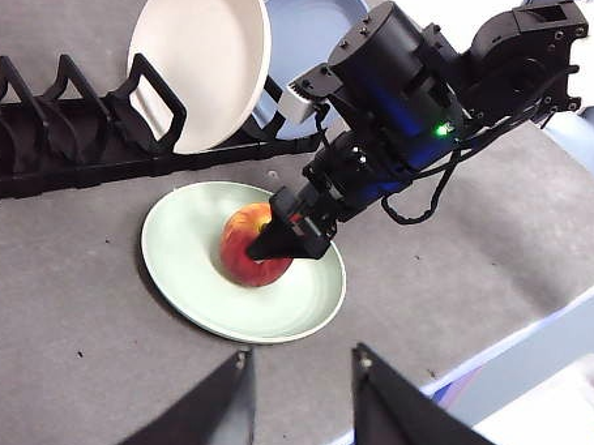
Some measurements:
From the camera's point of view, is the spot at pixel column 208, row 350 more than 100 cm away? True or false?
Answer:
False
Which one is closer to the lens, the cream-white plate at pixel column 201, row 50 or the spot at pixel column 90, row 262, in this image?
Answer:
The spot at pixel column 90, row 262
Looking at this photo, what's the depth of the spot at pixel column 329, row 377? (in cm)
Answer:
51.9 cm
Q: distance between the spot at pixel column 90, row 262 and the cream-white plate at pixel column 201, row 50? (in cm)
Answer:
26.6 cm
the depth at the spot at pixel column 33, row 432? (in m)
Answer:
0.400 m
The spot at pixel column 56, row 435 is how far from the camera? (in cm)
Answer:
40.4 cm
